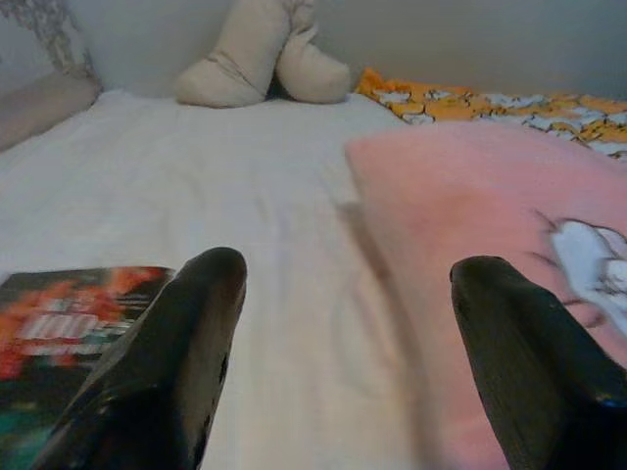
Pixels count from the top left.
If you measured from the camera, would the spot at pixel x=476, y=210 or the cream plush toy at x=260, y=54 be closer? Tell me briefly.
That's the spot at pixel x=476, y=210.
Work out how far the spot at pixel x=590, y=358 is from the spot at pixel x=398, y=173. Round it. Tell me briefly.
It comes to 33cm.
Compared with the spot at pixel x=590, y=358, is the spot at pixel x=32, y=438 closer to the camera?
No.
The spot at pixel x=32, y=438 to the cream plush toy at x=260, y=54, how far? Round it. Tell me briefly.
approx 104cm
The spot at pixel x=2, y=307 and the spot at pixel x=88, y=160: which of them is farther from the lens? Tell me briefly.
It's the spot at pixel x=88, y=160.
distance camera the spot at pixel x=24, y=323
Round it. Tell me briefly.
Around 29cm.
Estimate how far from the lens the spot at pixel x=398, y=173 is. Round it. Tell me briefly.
Somewhere near 38cm.
